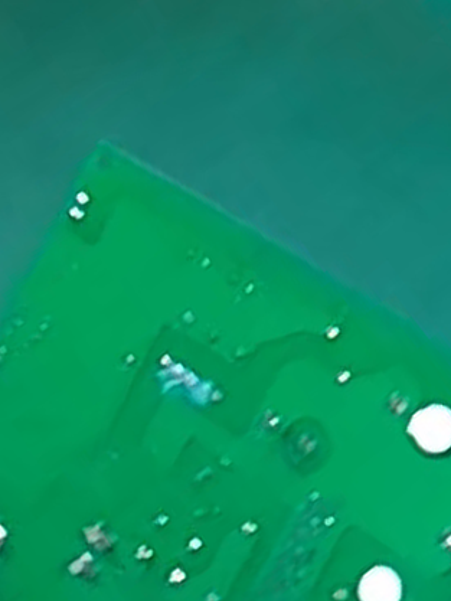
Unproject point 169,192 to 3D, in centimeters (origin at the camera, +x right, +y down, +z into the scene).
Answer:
(-1.4, -2.7, 28.1)

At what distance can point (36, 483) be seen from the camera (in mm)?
290

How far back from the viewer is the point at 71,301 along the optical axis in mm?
290

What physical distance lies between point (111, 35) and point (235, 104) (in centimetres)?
7.8

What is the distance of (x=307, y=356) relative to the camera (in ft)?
0.863

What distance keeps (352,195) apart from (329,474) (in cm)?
23.7

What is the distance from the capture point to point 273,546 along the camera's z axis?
10.39 inches

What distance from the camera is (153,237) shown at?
281 millimetres

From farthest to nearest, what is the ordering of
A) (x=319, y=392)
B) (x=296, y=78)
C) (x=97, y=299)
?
(x=296, y=78)
(x=97, y=299)
(x=319, y=392)

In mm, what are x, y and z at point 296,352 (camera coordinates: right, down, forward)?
(17, 12, 264)

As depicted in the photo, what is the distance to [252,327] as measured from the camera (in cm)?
26.9

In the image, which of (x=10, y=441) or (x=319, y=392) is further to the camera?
(x=10, y=441)

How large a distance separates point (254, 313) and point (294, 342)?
1.2cm

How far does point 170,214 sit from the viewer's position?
0.279 meters

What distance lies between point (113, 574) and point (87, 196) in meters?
0.093

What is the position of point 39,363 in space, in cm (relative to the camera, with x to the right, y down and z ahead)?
(-4.8, 1.6, 29.3)

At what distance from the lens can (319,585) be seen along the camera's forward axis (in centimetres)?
25.8

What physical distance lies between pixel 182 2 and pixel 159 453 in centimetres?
32.4

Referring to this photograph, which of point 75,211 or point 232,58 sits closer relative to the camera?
point 75,211

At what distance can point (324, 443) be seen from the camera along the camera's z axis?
26.1 centimetres

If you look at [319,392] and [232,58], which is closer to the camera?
[319,392]

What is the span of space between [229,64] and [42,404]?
0.892ft

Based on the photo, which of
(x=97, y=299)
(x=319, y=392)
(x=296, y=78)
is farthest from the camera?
(x=296, y=78)
